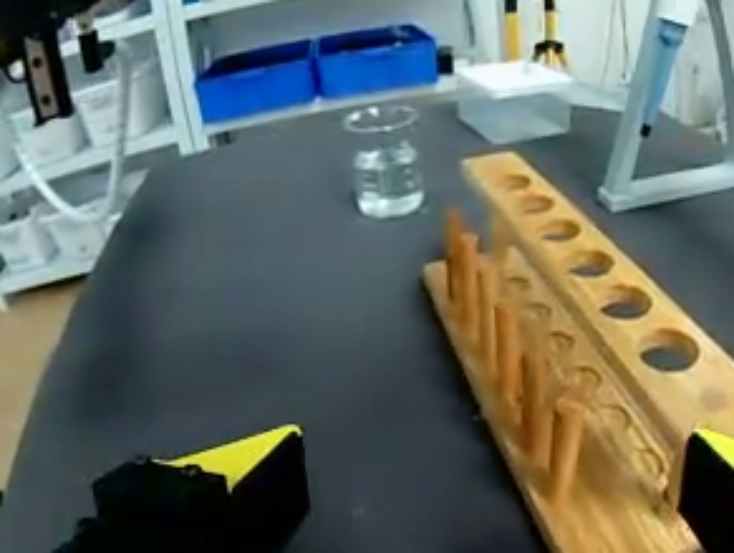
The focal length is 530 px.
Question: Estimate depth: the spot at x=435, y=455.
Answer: Depth: 0.247 meters.

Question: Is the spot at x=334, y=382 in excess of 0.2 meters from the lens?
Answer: yes

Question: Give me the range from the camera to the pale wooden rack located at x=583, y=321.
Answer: 0.185 meters.

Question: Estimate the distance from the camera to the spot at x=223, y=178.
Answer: The depth is 0.623 meters.

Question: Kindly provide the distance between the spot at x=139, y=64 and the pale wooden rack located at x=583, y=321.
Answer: Close to 2.248 meters.

